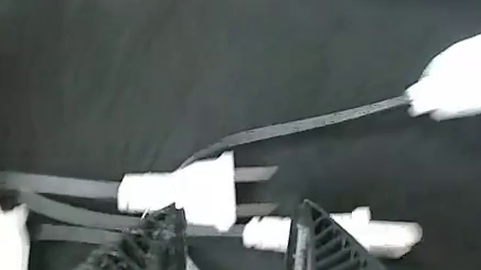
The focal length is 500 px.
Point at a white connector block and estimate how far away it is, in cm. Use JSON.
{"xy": [202, 187], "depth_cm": 17.3}
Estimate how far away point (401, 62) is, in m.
0.171
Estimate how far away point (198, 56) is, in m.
0.178
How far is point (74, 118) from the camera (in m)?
0.183
